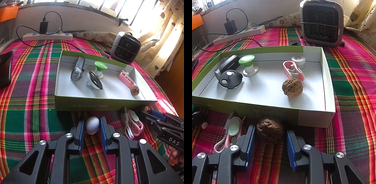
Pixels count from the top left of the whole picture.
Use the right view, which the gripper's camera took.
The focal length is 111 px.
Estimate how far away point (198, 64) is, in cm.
33.4
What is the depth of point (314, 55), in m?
0.194
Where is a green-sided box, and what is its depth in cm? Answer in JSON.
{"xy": [313, 118], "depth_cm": 11.0}
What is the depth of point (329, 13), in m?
0.176
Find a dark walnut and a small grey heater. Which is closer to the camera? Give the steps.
Dark walnut: at (270, 129), depth ≈ 10.6 cm
Small grey heater: at (322, 23), depth ≈ 20.6 cm
Comparison: 10.6 < 20.6
Closer: dark walnut
